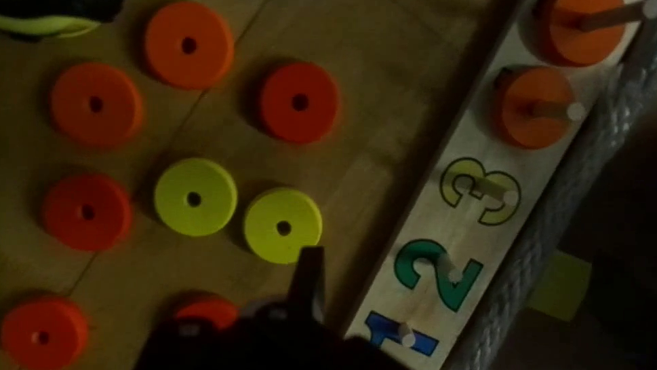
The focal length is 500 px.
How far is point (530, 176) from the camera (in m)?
0.242
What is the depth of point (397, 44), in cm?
23.5
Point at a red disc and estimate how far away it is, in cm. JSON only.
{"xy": [85, 212], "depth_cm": 23.3}
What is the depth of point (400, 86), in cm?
23.9
